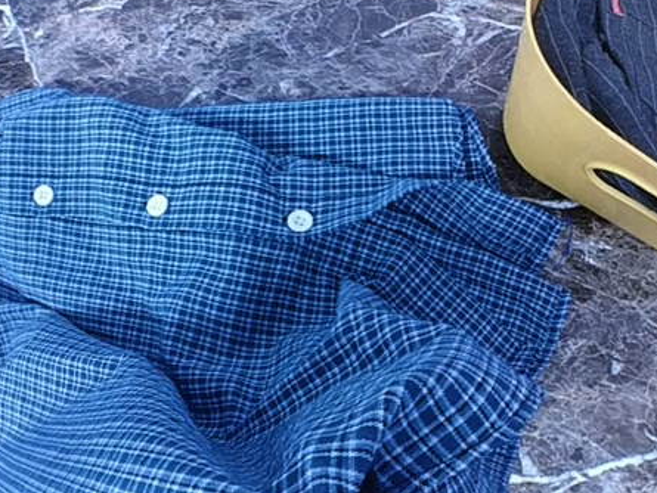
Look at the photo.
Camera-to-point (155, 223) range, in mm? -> Its depth is about 265 millimetres.
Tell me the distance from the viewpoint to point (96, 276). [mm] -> 273 millimetres, roughly.
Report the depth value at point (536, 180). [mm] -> About 278 millimetres from the camera.
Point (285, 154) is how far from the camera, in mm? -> I'd say 276 millimetres.
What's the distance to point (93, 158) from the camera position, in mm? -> Depth: 268 millimetres.
